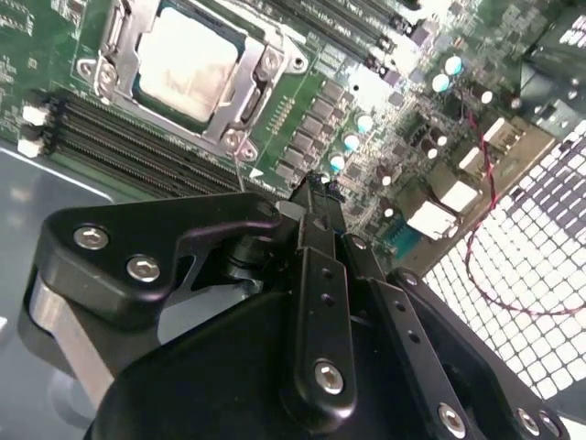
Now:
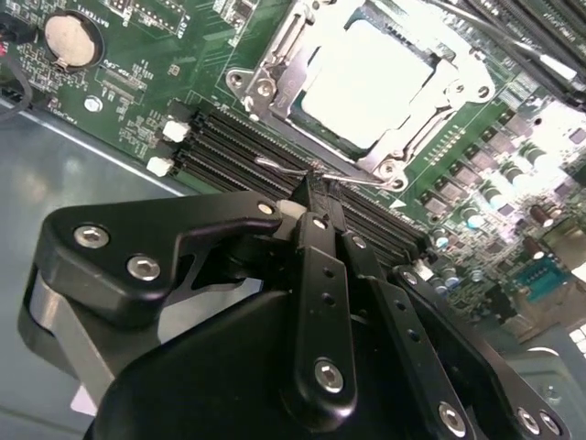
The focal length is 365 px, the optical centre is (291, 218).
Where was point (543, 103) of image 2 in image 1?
[355, 70]
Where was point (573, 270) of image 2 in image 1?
[408, 222]
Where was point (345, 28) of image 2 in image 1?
[158, 15]
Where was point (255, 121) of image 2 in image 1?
[110, 104]
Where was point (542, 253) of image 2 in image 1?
[391, 210]
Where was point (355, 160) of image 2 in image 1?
[200, 134]
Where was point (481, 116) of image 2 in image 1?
[305, 86]
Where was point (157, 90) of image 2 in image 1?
[22, 82]
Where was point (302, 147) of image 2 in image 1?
[157, 125]
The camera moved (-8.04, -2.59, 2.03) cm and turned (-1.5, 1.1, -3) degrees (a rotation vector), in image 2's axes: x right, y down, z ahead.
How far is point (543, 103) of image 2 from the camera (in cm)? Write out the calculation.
Same point in image 1: (355, 70)
Lens distortion: small
With the camera's turn undone = (355, 70) rotated by (1.5, -1.1, 3) degrees = (356, 63)
Parallax in x = 356 - 543 = -187 px
Pixels from centre = 356 - 291 = 65 px
Depth = (focal length * move right - pixels from centre * move ahead) / parallax = (365 * (-8.04) - 65 * 2.03) / (-187) = (-2934.6 - 131.95) / (-187) = -3066.55 / (-187) = 16.4 cm
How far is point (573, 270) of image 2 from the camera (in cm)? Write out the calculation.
Same point in image 1: (408, 222)
Lens distortion: small
With the camera's turn undone = (408, 222) rotated by (1.5, -1.1, 3) degrees = (400, 218)
Parallax in x = 400 - 573 = -173 px
Pixels from centre = 400 - 291 = 109 px
Depth = (focal length * move right - pixels from centre * move ahead) / parallax = (365 * (-8.04) - 109 * 2.03) / (-173) = (-2934.6 - 221.27) / (-173) = -3155.87 / (-173) = 18.2 cm
